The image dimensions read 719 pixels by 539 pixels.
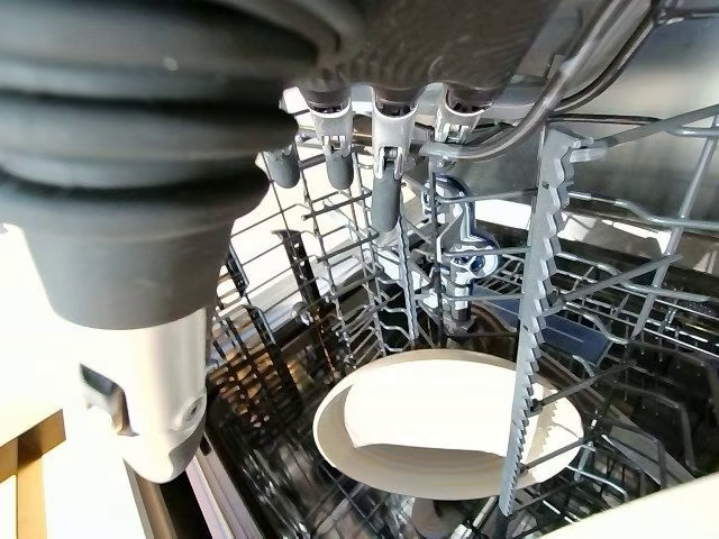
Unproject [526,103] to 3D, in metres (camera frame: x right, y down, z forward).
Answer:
(0.082, -0.081, 0.160)

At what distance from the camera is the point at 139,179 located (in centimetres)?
5.3

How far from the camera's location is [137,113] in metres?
0.047

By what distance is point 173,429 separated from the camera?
0.116 m

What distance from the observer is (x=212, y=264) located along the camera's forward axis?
72 millimetres

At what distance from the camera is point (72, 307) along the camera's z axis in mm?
68

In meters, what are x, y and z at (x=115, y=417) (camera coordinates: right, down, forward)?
(-0.065, 0.037, 0.101)

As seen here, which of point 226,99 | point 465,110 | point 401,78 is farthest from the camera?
point 465,110

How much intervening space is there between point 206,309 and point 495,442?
1.104 feet

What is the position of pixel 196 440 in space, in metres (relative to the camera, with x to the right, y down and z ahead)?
(-0.057, 0.060, 0.138)

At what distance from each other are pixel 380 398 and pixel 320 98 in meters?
0.289

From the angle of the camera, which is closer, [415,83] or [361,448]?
[415,83]

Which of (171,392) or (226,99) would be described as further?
(171,392)

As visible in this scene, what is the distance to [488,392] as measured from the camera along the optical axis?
0.298 meters

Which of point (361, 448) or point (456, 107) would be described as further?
point (361, 448)

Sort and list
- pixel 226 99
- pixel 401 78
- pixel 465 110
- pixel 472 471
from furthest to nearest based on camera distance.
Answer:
pixel 472 471, pixel 465 110, pixel 401 78, pixel 226 99

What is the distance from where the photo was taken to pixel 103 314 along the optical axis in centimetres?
7.0

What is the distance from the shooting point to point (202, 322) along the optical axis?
3.42 inches

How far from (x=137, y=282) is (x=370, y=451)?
1.177 ft

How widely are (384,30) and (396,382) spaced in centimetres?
29.7

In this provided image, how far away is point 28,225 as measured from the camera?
54 mm

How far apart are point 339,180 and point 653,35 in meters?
0.161

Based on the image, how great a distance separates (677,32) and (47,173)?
248 mm
